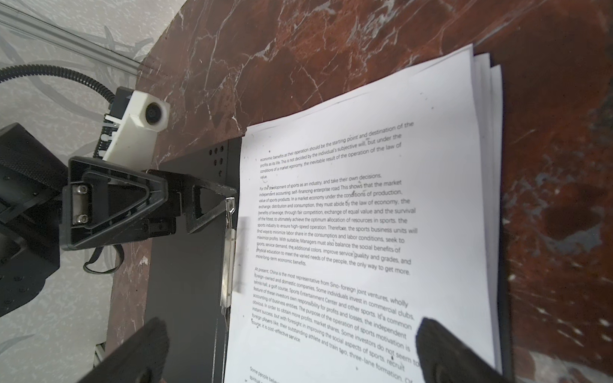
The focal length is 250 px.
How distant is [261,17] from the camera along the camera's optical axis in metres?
0.292

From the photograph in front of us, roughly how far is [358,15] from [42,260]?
35.8 centimetres

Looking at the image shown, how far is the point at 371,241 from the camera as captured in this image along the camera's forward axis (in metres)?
0.174

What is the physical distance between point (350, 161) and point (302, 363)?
0.150 m

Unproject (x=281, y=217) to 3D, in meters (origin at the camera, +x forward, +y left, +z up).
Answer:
(0.230, 0.024, -0.022)

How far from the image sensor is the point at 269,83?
26.8cm

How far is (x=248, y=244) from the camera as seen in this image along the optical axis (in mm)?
258

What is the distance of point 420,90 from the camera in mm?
163

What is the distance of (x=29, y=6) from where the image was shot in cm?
51.4

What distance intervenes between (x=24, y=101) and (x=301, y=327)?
80.5cm

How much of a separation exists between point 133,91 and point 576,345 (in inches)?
13.54

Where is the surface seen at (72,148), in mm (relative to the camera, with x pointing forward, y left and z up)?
(613, 606, 104)

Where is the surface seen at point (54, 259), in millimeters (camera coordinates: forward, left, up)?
(242, 257, -65)

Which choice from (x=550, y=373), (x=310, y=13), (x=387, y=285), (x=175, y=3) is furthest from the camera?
(x=175, y=3)

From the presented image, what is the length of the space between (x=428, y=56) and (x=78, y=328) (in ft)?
2.918

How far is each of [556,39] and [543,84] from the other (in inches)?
0.80

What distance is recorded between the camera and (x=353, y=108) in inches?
7.64

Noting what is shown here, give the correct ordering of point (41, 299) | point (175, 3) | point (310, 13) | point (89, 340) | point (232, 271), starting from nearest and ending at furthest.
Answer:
point (310, 13), point (232, 271), point (175, 3), point (41, 299), point (89, 340)

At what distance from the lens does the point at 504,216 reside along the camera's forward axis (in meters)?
0.133

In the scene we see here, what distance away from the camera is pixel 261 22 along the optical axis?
0.290 meters

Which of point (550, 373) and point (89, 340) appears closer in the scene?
point (550, 373)

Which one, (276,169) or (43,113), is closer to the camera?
(276,169)
